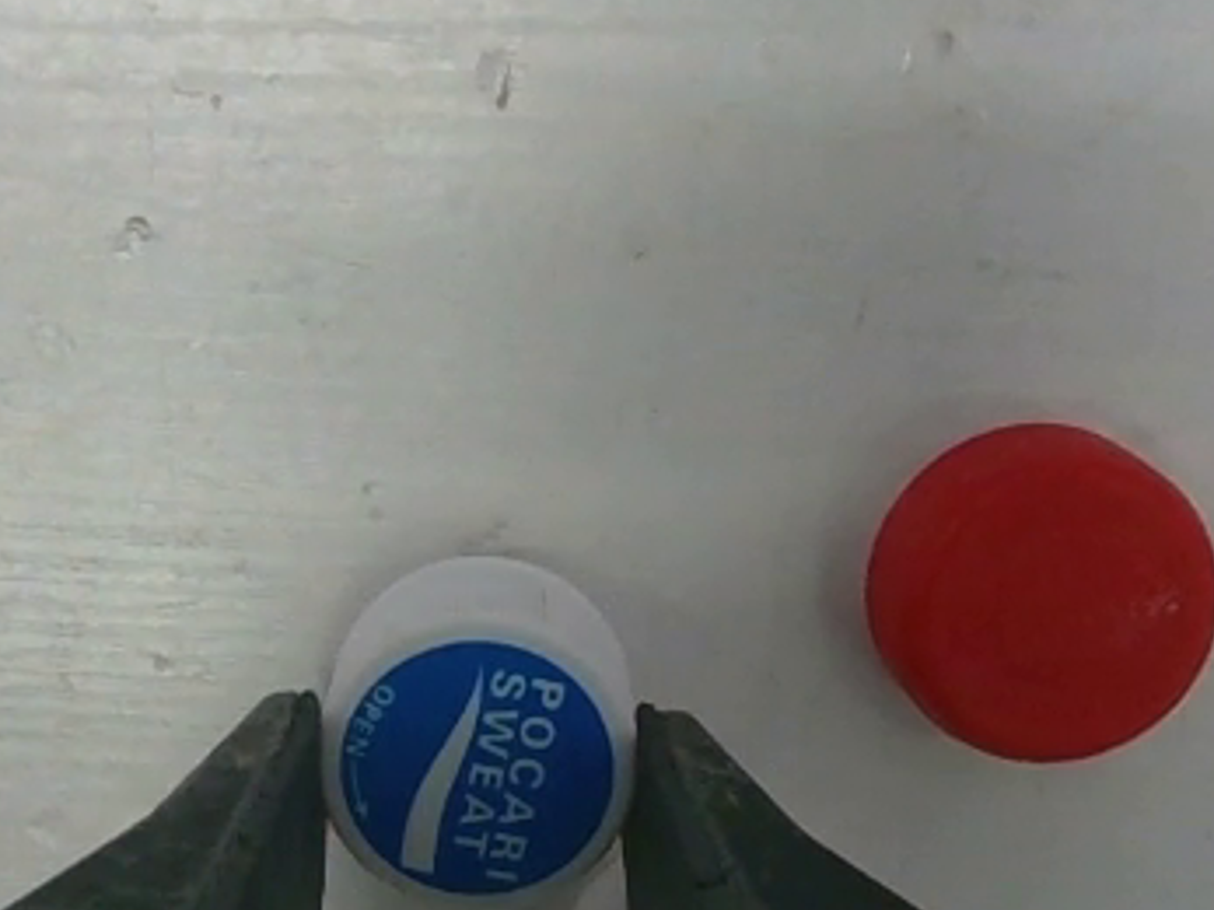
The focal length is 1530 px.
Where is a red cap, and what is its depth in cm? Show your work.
Location: (1037, 554)
Edges: (904, 490), (1181, 698)
Span in the image = √((1181 − 904)² + (698 − 490)²) = 346 px
Actual span ≈ 3.3 cm
Depth = focal length × actual span ÷ span in the image = 1530 × 3.3 ÷ 346 = 14.6 cm
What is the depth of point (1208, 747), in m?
0.157
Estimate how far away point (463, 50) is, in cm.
14.3
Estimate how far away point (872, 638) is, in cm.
15.6
